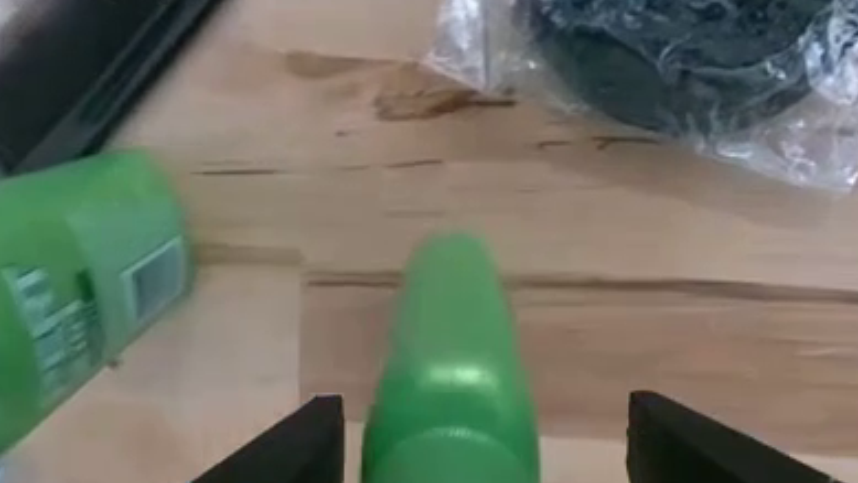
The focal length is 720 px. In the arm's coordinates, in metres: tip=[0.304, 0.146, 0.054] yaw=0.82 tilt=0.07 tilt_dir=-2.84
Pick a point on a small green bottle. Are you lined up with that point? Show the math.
Small green bottle: at (448, 439)
Going straight down, the gripper lands at: (495, 416)
Gap right in the image ≈ -0.007 m
Gap up in the image ≈ 0.007 m (as if seen from straight overhead; perspective puts the point's pixel below the landing spot)
Image right, in the arm's axes = (cos(yaw), sin(yaw)) = (cos(0.82), sin(0.82)) = (0.682, 0.731)
Image up, in the arm's axes = (-sin(yaw), cos(yaw)) = (-0.731, 0.682)
Move = gap right × image right + gap up × image up = -0.007 × (0.682, 0.731) + 0.007 × (-0.731, 0.682) = (-0.010, 0.000) m
Target = tip + move = (0.304, 0.146) + (-0.010, 0.000) = (0.294, 0.146) m
Distance to move = √((-0.010)² + 0.000²) = 0.010 m
Lined up (within 0.02 m)? 0.010 < 0.02, so yes
